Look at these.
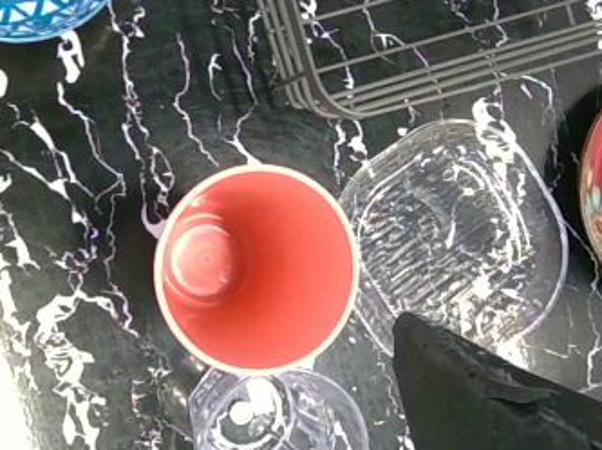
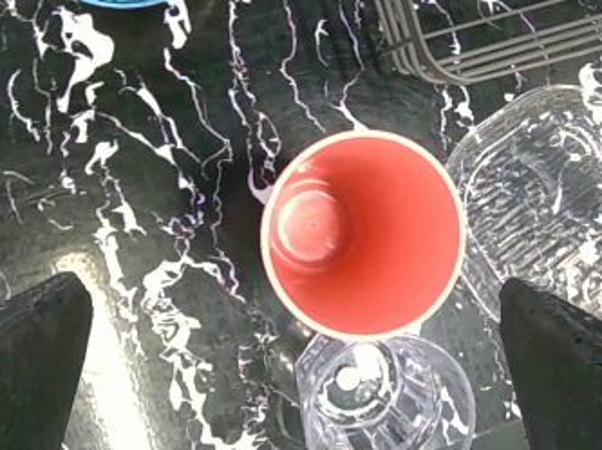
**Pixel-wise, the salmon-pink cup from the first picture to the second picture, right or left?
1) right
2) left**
1

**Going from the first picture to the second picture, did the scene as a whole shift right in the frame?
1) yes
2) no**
1

